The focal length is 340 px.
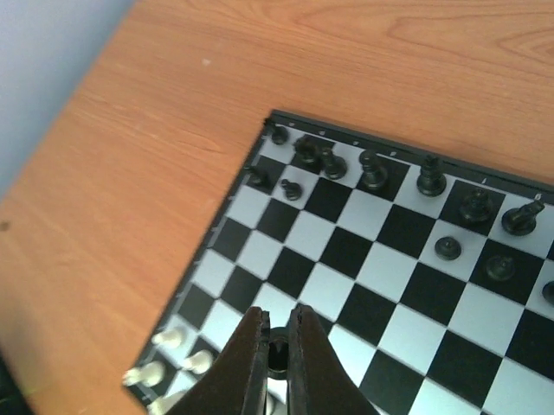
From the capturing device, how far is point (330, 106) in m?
0.314

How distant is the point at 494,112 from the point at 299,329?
258 millimetres

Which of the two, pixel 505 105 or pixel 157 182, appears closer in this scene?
pixel 505 105

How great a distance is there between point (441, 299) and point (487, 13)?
0.788 feet

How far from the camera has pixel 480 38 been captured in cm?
27.5

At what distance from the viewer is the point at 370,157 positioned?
222 mm

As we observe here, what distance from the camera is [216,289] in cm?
28.3

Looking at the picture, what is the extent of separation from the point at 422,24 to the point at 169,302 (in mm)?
336

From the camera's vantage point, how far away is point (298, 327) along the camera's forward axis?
75mm

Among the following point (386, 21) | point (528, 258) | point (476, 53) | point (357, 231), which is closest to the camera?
point (528, 258)

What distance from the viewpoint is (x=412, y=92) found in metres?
0.285

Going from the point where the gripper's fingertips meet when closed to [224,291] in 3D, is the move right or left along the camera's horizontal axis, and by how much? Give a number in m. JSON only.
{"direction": "left", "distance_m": 0.044}

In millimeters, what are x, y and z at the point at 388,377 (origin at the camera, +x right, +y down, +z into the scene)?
(70, 108, 212)

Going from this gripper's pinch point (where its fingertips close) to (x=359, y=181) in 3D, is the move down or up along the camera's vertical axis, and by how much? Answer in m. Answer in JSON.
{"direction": "up", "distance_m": 0.051}

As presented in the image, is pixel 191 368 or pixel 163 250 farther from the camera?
pixel 163 250

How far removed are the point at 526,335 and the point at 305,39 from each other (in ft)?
1.040

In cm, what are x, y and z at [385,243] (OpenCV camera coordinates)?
(7.7, 2.7, 23.9)

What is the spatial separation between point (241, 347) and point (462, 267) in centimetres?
19.5

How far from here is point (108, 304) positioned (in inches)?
13.67

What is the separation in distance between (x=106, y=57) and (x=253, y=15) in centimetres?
25.2

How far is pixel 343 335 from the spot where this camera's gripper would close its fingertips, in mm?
153

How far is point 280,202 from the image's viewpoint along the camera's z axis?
0.931 feet

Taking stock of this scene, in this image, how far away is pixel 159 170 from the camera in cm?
37.9

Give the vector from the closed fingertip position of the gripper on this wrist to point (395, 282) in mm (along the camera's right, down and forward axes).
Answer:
(79, 19, 133)

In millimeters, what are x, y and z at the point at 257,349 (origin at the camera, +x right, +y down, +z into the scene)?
(-4, 28, 65)

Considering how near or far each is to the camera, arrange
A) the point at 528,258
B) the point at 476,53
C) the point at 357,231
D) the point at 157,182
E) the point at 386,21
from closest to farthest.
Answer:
the point at 528,258 < the point at 357,231 < the point at 476,53 < the point at 386,21 < the point at 157,182

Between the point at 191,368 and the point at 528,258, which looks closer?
the point at 528,258
